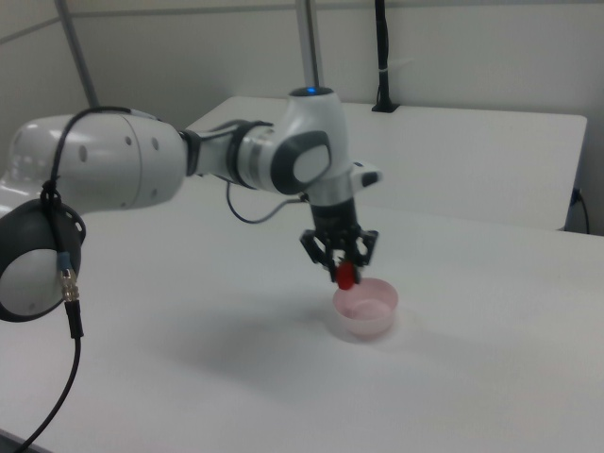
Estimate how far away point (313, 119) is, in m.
0.824
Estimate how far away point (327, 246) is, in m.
0.982
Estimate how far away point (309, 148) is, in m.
0.801
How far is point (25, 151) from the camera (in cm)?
56.4
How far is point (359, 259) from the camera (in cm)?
99.2
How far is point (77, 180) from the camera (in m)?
0.579
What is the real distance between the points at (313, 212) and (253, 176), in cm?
15.4
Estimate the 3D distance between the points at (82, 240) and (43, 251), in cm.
6.1
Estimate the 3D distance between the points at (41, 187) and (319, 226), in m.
0.477
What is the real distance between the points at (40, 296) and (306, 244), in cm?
53.6
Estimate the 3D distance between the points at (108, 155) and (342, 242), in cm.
46.7
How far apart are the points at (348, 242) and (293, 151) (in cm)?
23.9
